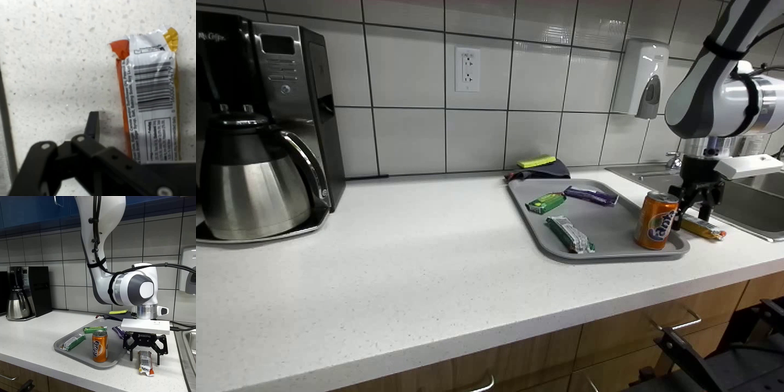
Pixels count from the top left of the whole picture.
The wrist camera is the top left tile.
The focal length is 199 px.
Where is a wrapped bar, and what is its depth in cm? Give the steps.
Location: (153, 103)
Edge pixels: (121, 97), (177, 94)
Span in pixels = √((177 − 121)² + (97 − 94)²) = 56 px
Actual span ≈ 3.7 cm
Depth = focal length × actual span ÷ span in pixels = 199 × 3.7 ÷ 56 = 13.1 cm
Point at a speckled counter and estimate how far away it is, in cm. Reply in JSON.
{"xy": [56, 76], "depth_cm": 15.8}
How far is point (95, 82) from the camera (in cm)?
15.8
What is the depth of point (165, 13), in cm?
14.2
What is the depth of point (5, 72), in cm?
15.9
